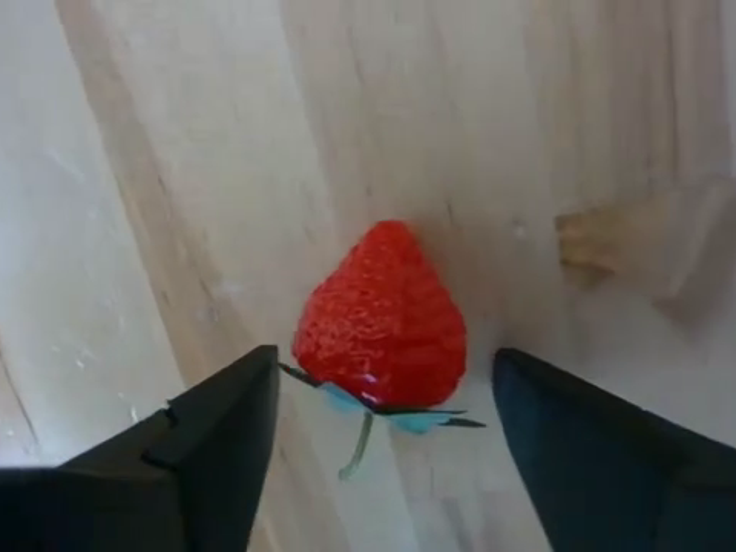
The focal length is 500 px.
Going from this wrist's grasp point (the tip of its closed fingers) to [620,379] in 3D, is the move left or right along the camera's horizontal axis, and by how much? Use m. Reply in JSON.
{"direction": "right", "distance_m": 0.052}

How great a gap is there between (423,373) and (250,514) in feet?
0.129

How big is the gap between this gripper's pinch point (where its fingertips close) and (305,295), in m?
0.025

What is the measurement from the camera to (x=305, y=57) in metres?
0.102

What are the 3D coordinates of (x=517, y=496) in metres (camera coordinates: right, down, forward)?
(0.038, 0.056, 0.127)

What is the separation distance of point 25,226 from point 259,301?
59 mm

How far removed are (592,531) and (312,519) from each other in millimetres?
81

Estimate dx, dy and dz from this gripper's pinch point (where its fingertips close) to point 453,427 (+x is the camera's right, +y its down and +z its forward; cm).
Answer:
(1.6, 1.7, 1.2)

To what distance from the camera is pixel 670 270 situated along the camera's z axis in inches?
4.25

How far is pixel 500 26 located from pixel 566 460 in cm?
8.0

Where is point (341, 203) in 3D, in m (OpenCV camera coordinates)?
(-0.006, -0.016, 0.109)

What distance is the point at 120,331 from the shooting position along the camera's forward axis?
12.0 cm

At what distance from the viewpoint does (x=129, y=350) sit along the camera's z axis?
12.1cm

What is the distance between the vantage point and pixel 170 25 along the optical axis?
0.334 ft

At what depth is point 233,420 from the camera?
0.074m

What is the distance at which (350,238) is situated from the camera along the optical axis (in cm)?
11.0

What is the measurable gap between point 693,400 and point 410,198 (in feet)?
0.259

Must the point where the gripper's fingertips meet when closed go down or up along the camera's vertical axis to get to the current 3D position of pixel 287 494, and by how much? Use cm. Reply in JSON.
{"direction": "down", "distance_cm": 3.8}

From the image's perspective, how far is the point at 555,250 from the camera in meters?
0.108

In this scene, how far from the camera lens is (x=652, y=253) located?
107 millimetres

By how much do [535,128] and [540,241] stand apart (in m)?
0.023

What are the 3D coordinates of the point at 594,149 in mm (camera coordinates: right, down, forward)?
(46, -26, 102)
